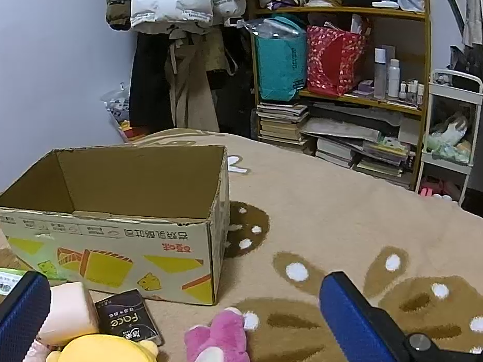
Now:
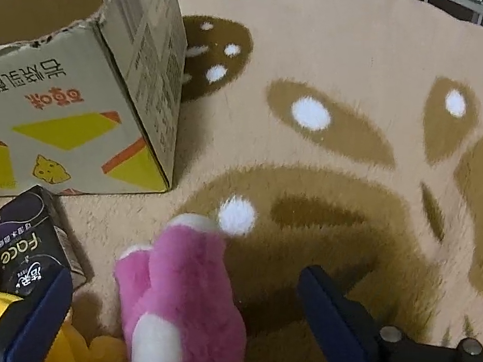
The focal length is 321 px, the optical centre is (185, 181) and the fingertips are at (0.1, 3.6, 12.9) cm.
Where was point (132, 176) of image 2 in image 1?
[197, 293]
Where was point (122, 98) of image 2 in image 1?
[208, 254]
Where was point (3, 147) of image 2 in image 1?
[130, 263]
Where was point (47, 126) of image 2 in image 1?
[164, 259]
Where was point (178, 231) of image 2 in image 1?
[227, 314]
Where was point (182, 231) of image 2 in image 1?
[229, 314]
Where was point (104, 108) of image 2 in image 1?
[198, 257]
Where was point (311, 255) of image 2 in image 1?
[287, 340]
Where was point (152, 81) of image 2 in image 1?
[216, 247]
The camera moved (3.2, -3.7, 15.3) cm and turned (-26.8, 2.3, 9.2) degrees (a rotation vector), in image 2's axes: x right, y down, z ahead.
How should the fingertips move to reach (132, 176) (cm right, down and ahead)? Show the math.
Match in image 1: (197, 293)
Lens distortion: small
Corrected for the turn = (197, 293) rotated by (26.8, -2.3, -9.2) degrees = (189, 137)
Shift in x = 189 - 132 = 57 px
Pixels from centre = 189 - 185 = 4 px
Depth = (focal length × move right - pixels from centre × move ahead) / shift = (321 × 3.2 - 4 × 15.3) / 57 = (1027.2 - 61.2) / 57 = 966 / 57 = 16.9 cm
Right of the camera = (x - centre x) × depth / focal length = (132 - 185) × 16.9 / 321 = -2.8 cm
Down from the camera = (y - centre y) × depth / focal length = (176 - 181) × 16.9 / 321 = -0.3 cm
From the fingertips = (right, down, depth) - fingertips = (-2.8, -0.3, 16.9) - (0.1, 3.6, 12.9) = (-2.9, -3.9, 4.0) cm
Between the fingers? no
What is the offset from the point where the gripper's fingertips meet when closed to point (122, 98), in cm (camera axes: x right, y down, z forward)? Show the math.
Match in image 1: (208, 254)
Lens distortion: small
Corrected for the turn = (208, 254) rotated by (26.8, -2.3, -9.2) degrees = (194, 98)
Shift in x = 194 - 122 = 72 px
Pixels from centre = 194 - 185 = 9 px
Depth = (focal length × move right - pixels from centre × move ahead) / shift = (321 × 3.2 - 9 × 15.3) / 72 = (1027.2 - 137.7) / 72 = 889.5 / 72 = 12.4 cm
Right of the camera = (x - centre x) × depth / focal length = (122 - 185) × 12.4 / 321 = -2.4 cm
Down from the camera = (y - centre y) × depth / focal length = (98 - 181) × 12.4 / 321 = -3.2 cm
From the fingertips = (right, down, depth) - fingertips = (-2.4, -3.2, 12.4) - (0.1, 3.6, 12.9) = (-2.5, -6.8, -0.5) cm
Between the fingers? no
